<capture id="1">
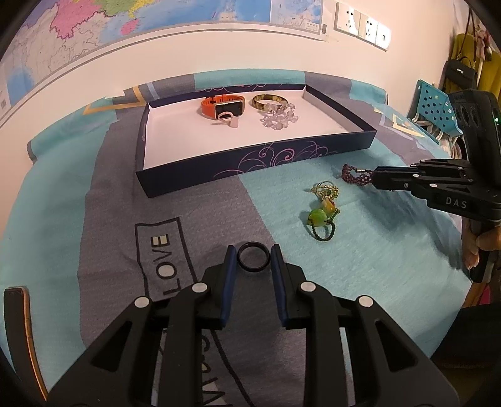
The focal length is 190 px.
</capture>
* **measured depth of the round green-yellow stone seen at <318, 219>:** 14.5 cm.
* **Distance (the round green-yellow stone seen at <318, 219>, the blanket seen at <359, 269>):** 5.4 cm.
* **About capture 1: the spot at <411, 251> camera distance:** 13.4 cm.
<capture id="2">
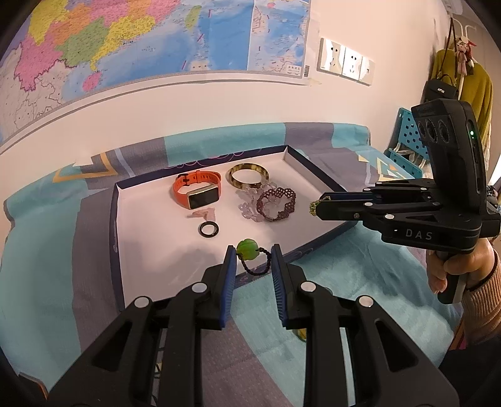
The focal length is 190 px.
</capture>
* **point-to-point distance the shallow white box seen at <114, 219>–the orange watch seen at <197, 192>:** 10.9 cm.
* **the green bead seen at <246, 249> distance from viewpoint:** 12.2 cm.
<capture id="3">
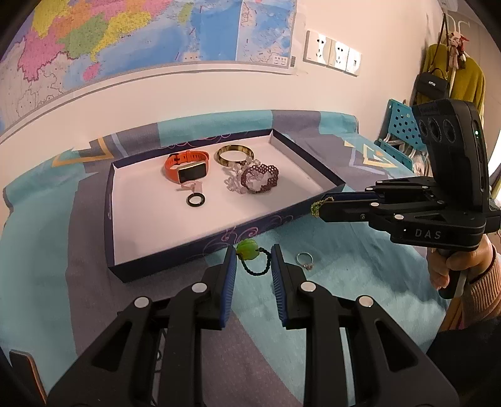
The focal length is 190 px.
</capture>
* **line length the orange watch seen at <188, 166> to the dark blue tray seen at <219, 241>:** 12.2 cm.
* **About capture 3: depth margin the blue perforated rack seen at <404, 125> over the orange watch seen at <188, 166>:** 37.1 cm.
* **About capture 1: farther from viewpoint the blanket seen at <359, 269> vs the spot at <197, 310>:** The blanket seen at <359, 269>.
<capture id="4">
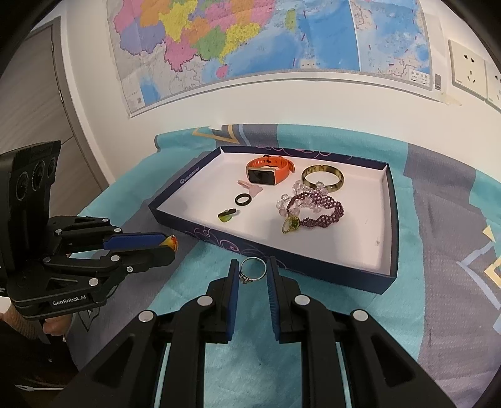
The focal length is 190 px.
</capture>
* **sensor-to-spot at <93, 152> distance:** 96.3 cm.
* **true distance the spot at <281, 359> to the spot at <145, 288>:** 16.0 cm.
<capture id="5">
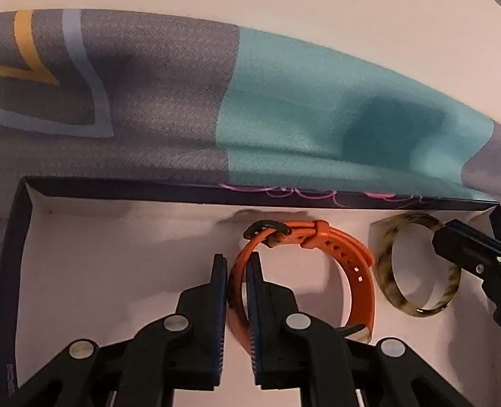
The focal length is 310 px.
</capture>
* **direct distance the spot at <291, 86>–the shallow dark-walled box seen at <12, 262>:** 16.0 cm.
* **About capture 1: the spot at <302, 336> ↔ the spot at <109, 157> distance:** 27.6 cm.
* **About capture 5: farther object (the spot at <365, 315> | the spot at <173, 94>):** The spot at <173, 94>.
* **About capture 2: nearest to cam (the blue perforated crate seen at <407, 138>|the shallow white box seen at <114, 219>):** The shallow white box.
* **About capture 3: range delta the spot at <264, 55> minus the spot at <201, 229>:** 12.1 cm.
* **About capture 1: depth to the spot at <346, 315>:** 6.3 cm.
